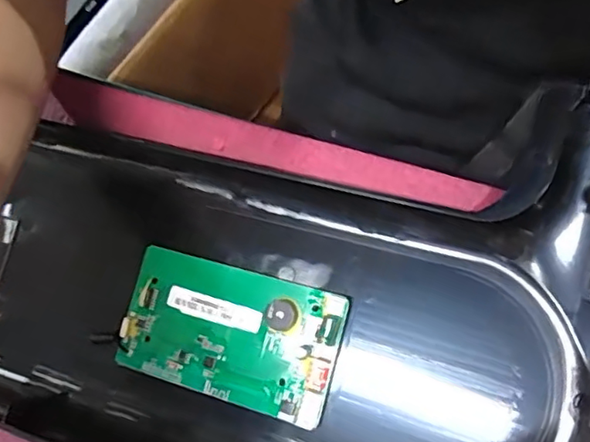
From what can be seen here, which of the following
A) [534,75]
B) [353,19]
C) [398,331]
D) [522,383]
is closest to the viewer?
[522,383]

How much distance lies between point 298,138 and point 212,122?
0.05 metres

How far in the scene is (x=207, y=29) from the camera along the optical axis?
68.9cm

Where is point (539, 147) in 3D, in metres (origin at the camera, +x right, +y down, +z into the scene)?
(0.101, -0.030, 0.232)

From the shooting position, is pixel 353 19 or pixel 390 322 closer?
pixel 390 322

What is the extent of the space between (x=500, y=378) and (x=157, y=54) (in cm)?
55.9

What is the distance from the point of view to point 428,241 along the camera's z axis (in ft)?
0.84

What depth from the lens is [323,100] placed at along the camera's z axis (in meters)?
0.49

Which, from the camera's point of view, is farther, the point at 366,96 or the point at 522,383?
the point at 366,96

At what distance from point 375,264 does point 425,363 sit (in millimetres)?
50

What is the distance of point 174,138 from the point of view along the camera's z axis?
30.9 cm

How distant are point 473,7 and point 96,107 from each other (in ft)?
0.82

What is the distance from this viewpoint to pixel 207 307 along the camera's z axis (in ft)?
0.91

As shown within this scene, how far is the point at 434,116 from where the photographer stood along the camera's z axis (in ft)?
1.44

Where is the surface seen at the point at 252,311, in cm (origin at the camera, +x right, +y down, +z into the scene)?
(-2.0, 4.2, 27.1)

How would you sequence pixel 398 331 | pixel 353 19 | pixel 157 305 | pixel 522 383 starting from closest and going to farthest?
pixel 522 383 < pixel 398 331 < pixel 157 305 < pixel 353 19

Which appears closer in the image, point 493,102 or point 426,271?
point 426,271

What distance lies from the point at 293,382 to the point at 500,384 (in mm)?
90

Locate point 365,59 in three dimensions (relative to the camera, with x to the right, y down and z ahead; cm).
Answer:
(5.7, -12.9, 45.6)

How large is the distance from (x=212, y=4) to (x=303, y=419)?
0.54 m

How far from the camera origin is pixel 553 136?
232 mm

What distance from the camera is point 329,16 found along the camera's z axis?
0.46 meters

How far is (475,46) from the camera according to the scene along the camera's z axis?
1.297ft
